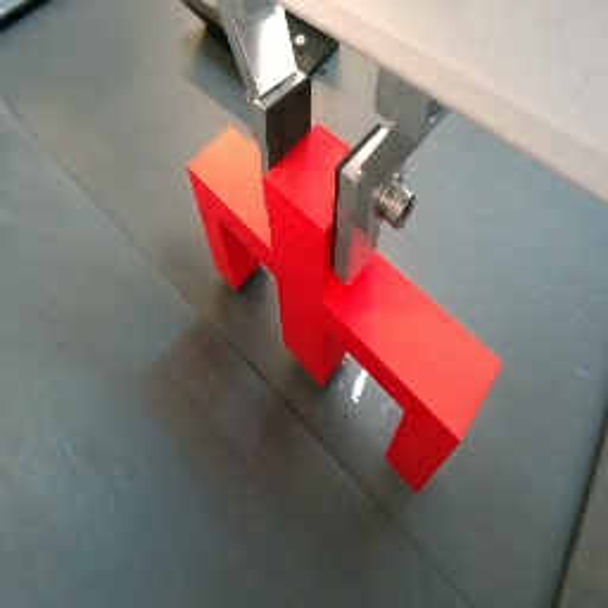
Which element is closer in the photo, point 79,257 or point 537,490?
point 537,490

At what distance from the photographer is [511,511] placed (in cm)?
19.5

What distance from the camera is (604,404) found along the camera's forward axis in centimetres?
21.6

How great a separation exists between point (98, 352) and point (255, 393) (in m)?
0.097

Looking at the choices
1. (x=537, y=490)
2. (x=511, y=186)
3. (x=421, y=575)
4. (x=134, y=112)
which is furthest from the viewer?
(x=134, y=112)

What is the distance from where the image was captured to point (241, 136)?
0.651 feet

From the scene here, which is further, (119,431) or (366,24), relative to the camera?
(119,431)

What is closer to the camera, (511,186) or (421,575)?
(421,575)

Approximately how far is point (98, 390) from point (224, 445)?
79 mm

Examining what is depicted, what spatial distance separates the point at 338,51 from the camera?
1.128 ft

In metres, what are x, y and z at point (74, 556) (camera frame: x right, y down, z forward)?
(-0.111, 0.095, 0.184)

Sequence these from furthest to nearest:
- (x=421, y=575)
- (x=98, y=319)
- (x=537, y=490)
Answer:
(x=98, y=319) > (x=537, y=490) > (x=421, y=575)

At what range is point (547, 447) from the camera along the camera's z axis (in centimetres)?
20.7

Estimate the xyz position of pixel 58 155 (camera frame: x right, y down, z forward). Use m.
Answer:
(-0.194, -0.090, 0.298)

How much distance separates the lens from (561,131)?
5.9cm

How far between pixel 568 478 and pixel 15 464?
0.302 metres

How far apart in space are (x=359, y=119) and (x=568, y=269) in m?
0.176

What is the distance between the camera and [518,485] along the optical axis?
0.200 meters

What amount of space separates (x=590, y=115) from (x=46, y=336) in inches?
10.40

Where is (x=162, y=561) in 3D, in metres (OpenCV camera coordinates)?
(-0.067, 0.096, 0.183)

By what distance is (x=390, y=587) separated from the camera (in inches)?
6.97

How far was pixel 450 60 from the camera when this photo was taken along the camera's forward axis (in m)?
0.066

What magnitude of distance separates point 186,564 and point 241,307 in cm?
11.4
